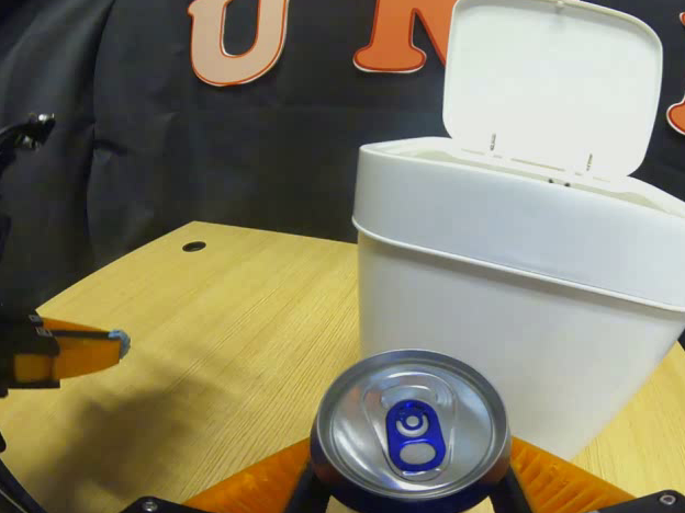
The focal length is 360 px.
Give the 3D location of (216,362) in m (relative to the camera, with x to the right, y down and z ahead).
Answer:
(-0.156, 0.139, 0.389)

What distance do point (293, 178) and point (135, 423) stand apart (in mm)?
553

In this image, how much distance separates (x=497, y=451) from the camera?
83mm

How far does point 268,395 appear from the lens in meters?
0.34

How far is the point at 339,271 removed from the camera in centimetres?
60.6

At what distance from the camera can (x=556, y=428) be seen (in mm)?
171

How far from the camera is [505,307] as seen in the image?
0.504 feet

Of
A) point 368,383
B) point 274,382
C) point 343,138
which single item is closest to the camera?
point 368,383

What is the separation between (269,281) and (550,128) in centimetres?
47.7

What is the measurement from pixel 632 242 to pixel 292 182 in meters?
0.64

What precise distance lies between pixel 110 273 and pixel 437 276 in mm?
701

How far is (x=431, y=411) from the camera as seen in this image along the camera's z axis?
94mm

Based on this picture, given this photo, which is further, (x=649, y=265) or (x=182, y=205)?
(x=182, y=205)

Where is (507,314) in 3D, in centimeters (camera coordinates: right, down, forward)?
(8.0, 3.1, 15.4)

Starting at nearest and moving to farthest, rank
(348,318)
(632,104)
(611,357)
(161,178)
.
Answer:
(611,357) → (632,104) → (348,318) → (161,178)

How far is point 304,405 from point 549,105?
40.2 cm

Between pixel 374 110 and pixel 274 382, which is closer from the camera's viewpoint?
pixel 274 382

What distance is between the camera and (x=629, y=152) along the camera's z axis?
21.7 cm

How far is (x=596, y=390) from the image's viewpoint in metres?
0.14

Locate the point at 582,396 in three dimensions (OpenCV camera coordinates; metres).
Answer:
(0.135, 0.090, 0.151)

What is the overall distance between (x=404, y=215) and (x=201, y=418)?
30.8 centimetres

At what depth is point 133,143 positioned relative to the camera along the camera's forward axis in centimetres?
67.3

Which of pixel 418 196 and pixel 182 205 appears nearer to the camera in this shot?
pixel 418 196
